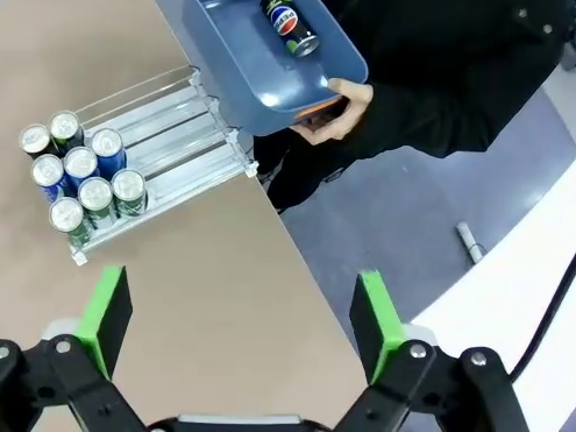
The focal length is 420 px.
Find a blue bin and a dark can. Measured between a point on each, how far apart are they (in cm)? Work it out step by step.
Blue bin: pixel (272, 89), depth ≈ 64.9 cm
Dark can: pixel (130, 188), depth ≈ 62.0 cm
Difference in the image plane ≈ 26.6 cm
Depth difference = 64.9 − 62.0 = 2.9 cm
Total distance = √(difference in the image plane² + depth difference²) = √(26.6² + 2.9²) = 26.8 cm
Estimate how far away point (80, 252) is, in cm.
68.6
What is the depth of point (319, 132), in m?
0.582
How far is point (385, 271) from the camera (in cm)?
175.9
